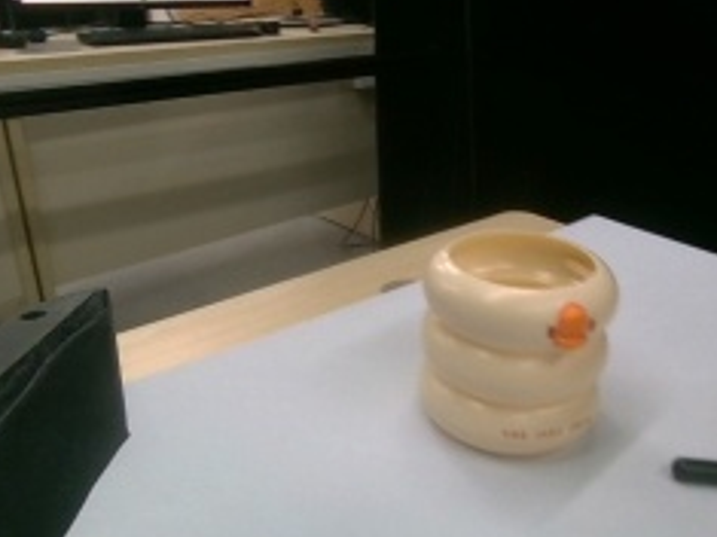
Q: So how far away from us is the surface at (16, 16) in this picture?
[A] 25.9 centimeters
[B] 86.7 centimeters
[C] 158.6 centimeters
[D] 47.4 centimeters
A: C
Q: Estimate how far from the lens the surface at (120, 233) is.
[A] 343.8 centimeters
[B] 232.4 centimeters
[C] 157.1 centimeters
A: C
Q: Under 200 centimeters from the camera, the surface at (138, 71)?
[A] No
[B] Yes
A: B
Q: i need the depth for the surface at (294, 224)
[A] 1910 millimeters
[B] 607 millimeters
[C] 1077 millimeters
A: A
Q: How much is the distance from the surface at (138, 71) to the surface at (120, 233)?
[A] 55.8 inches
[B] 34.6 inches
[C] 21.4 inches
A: C
